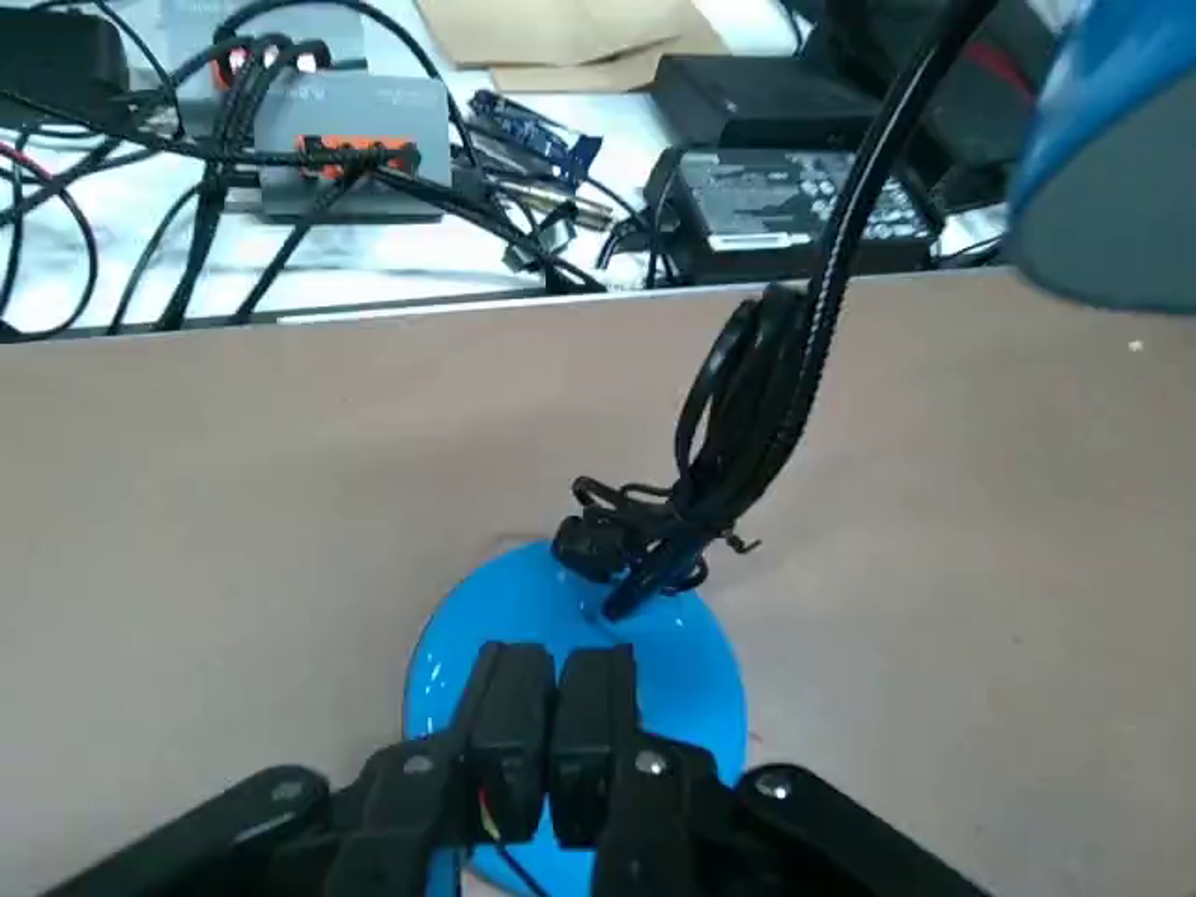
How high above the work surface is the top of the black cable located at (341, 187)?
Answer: about 2.0 inches
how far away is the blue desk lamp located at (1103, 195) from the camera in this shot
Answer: about 3.9 inches
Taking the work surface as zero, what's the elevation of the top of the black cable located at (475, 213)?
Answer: about 2.1 inches
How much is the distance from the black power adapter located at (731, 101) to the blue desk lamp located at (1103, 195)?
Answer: about 15.9 inches
